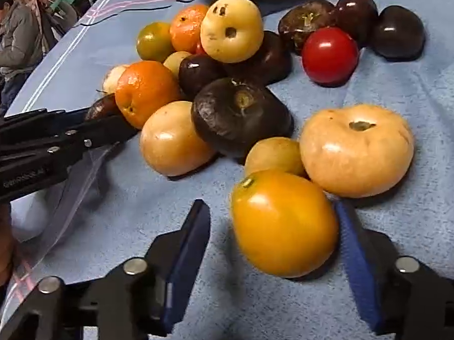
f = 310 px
If the robot finishes with the peach-coloured fruit at column 357, row 149 and moves on to the yellow-orange fruit at column 283, row 222, is its sideways motion in the image to the left or right? left
If the yellow-orange fruit at column 283, row 222 and the peach-coloured fruit at column 357, row 149 exchange spots in this image, where does the peach-coloured fruit at column 357, row 149 sit relative to the yellow-orange fruit at column 283, row 222, right or left? left
